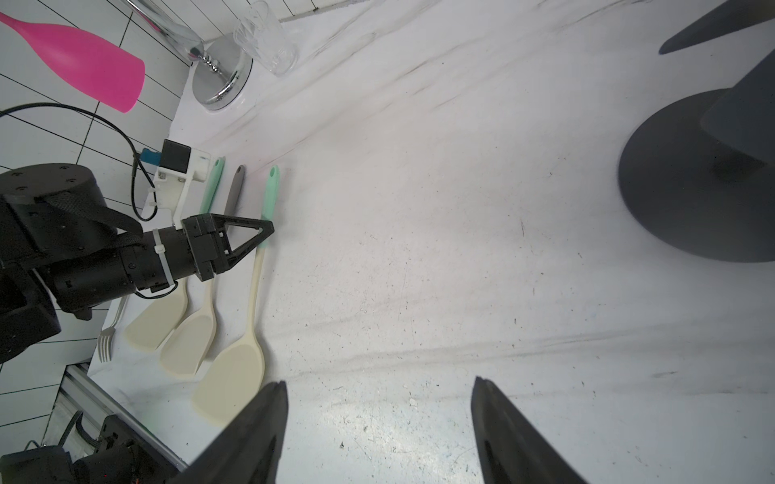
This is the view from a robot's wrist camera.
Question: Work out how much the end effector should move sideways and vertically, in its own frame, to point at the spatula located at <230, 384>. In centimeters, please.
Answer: left: 20.8; down: 24.9

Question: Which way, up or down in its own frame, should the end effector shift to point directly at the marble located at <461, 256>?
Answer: down

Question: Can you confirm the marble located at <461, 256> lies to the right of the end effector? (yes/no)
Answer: yes

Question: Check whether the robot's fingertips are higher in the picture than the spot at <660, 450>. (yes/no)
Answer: yes

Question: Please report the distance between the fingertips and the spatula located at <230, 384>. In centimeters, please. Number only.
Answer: 37.7

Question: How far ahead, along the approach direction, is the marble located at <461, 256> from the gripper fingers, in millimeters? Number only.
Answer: 193

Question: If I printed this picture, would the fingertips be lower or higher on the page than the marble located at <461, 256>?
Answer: lower

